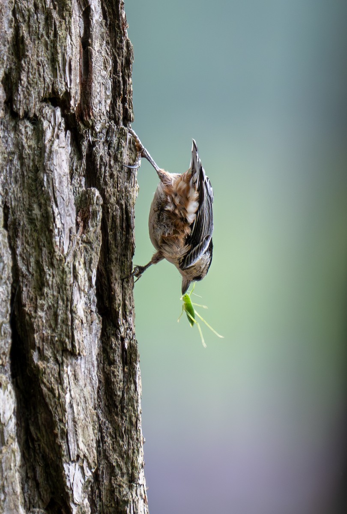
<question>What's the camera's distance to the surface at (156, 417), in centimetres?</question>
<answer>~47.4 cm</answer>
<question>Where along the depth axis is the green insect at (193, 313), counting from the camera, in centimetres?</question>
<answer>~38.9 cm</answer>
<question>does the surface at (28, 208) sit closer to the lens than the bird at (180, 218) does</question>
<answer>yes</answer>
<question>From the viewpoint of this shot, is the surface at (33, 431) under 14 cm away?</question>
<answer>no</answer>
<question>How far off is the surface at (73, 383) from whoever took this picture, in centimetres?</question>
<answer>~27.9 cm</answer>
